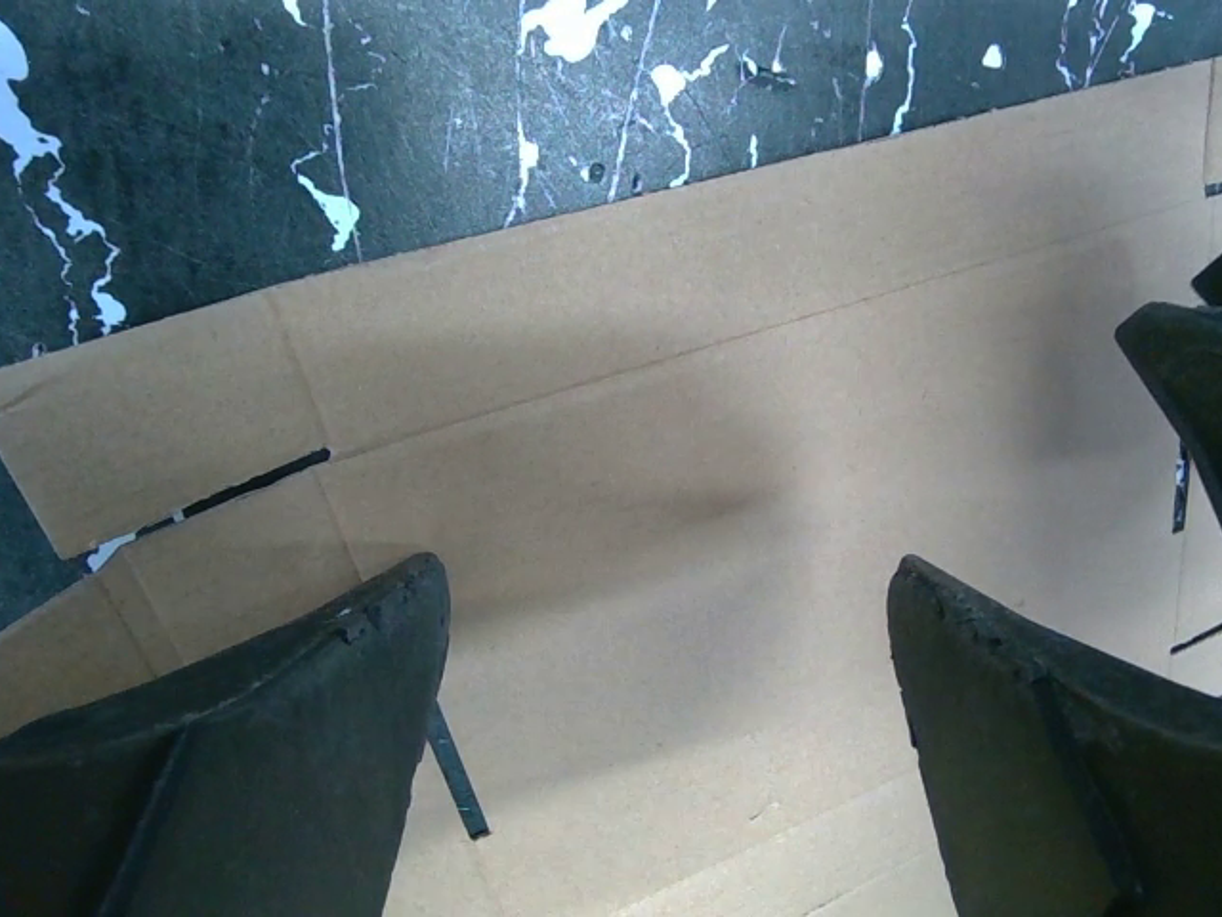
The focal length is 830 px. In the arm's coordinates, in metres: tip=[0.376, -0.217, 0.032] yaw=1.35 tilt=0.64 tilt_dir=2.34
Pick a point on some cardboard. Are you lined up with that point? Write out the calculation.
Cardboard: at (678, 400)
Where the gripper would land, going straight down: (636, 531)
Offset right in the image ≈ 0.009 m
Offset up in the image ≈ 0.026 m
Image right, in the arm's axes = (cos(yaw), sin(yaw)) = (cos(1.35), sin(1.35)) = (0.219, 0.976)
Image up, in the arm's axes = (-sin(yaw), cos(yaw)) = (-0.976, 0.219)
Move = offset right × image right + offset up × image up = 0.009 × (0.219, 0.976) + 0.026 × (-0.976, 0.219) = (-0.023, 0.014) m
New position = tip + move = (0.376, -0.217) + (-0.023, 0.014) = (0.353, -0.203) m
Distance to move = √((-0.023)² + 0.014²) = 0.027 m
Lined up (within 0.02 m)? 0.027 ≥ 0.02, so no
